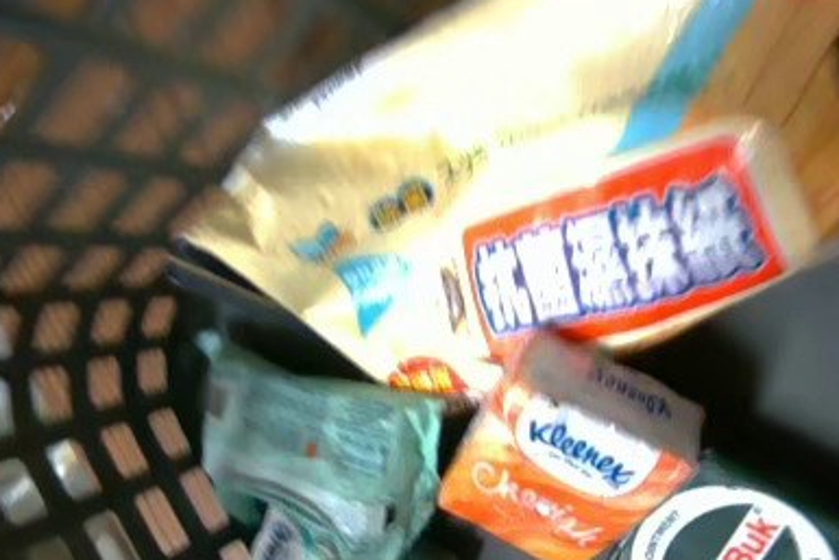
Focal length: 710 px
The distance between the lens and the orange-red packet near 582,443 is 186 mm.
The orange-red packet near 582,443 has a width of 53 mm.
